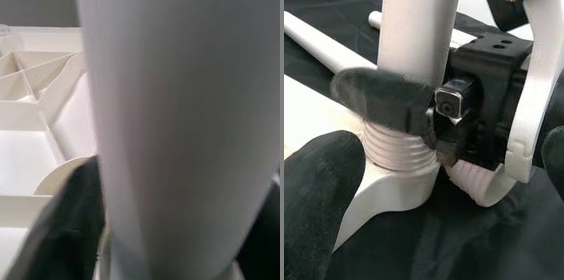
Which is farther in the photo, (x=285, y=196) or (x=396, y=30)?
(x=396, y=30)

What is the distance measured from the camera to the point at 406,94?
0.441 ft

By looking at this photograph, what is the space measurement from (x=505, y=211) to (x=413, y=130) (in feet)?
0.436

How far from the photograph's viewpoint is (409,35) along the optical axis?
140 mm

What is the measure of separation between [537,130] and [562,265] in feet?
0.424

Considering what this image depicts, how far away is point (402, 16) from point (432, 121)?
51mm

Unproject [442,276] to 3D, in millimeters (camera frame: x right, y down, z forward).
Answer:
(11, 79, 184)

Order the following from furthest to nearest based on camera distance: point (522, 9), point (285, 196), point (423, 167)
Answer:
point (423, 167), point (522, 9), point (285, 196)

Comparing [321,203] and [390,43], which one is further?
[390,43]

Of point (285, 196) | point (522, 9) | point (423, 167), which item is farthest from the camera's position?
point (423, 167)

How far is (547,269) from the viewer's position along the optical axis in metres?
0.200

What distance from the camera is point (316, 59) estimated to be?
0.395m

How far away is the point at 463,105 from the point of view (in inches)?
4.82

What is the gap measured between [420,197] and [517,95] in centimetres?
11.4

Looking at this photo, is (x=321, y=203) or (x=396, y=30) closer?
(x=321, y=203)

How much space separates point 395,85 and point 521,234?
0.147 meters

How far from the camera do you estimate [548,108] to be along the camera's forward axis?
0.121 m

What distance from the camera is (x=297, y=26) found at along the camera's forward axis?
1.330 ft

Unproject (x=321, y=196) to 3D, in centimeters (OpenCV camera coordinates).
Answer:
(-2.3, 1.3, 7.0)

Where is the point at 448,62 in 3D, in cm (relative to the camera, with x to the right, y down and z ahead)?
(1.2, -3.9, 15.2)

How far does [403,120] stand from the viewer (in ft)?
0.450

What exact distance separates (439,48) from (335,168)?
9.0cm

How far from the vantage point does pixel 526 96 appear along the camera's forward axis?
0.118 m
